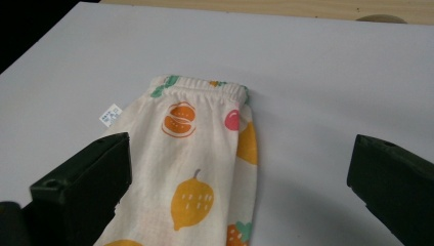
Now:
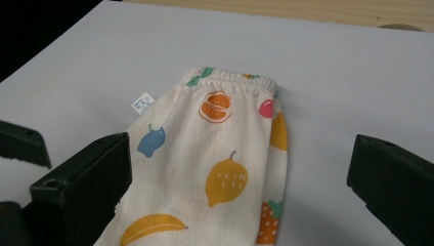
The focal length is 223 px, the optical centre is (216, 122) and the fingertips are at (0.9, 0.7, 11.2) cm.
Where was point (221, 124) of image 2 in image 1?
[186, 138]
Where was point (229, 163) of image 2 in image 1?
[193, 183]
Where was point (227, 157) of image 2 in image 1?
[191, 176]
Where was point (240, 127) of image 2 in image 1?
[204, 142]
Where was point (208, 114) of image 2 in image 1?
[171, 128]
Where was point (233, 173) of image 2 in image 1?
[198, 194]
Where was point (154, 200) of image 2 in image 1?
[117, 225]
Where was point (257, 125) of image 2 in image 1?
[222, 139]
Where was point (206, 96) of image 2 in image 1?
[169, 109]
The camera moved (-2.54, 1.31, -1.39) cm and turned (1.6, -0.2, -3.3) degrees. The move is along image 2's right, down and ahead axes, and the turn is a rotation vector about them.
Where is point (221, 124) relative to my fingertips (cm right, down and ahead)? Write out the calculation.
Same point in image 1: (186, 138)
Lens distortion: small
With the camera's turn undone = (186, 138) rotated by (-1.6, 0.2, 3.3) degrees = (186, 143)
Disparity in x = 186 − 221 = -35 px
Pixels from centre = 186 − 216 = -30 px
Depth = (focal length × move right − pixels from centre × move ahead) ÷ disparity = (223 × (-2.54) − (-30) × (-1.39)) ÷ (-35) = (-566.42 − 41.7) ÷ (-35) = -608.12 ÷ (-35) = 17.4 cm
Right of the camera = (x − centre x) × depth ÷ focal length = (221 − 216) × 17.4 ÷ 223 = 0.4 cm
Down from the camera = (y − centre y) × depth ÷ focal length = (124 − 122) × 17.4 ÷ 223 = 0.2 cm
Offset = (right, down, depth) − fingertips = (0.4, 0.2, 17.4) − (0.9, 0.7, 11.2) = (-0.5, -0.5, 6.2) cm
Would the fingertips close on that exact spot? no
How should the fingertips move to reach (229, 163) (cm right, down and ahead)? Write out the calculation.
Same point in image 1: (193, 183)
Lens distortion: small
With the camera's turn undone = (193, 183) rotated by (-1.6, 0.2, 3.3) degrees = (190, 188)
Disparity in x = 190 − 229 = -39 px
Pixels from centre = 190 − 216 = -26 px
Depth = (focal length × move right − pixels from centre × move ahead) ÷ disparity = (223 × (-2.54) − (-26) × (-1.39)) ÷ (-39) = (-566.42 − 36.14) ÷ (-39) = -602.56 ÷ (-39) = 15.5 cm
Right of the camera = (x − centre x) × depth ÷ focal length = (229 − 216) × 15.5 ÷ 223 = 0.9 cm
Down from the camera = (y − centre y) × depth ÷ focal length = (163 − 122) × 15.5 ÷ 223 = 2.8 cm
Offset = (right, down, depth) − fingertips = (0.9, 2.8, 15.5) − (0.9, 0.7, 11.2) = (0.0, 2.1, 4.3) cm
Would the fingertips close on that exact spot? no
